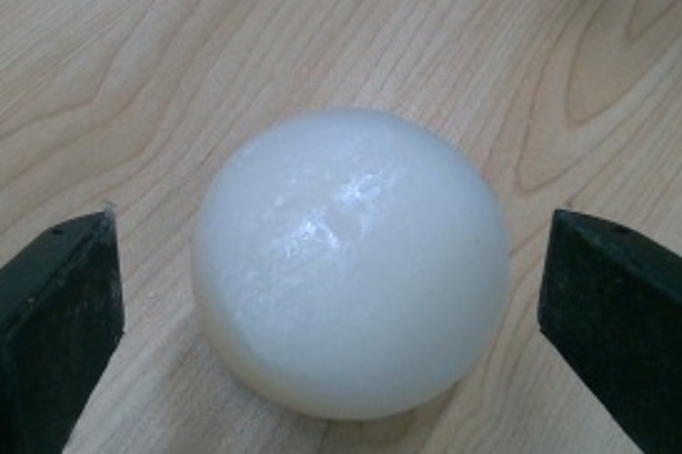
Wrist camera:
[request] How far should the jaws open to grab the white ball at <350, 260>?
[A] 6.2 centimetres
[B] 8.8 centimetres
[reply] [A] 6.2 centimetres
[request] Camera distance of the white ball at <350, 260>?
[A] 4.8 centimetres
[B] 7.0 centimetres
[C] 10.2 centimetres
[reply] [C] 10.2 centimetres
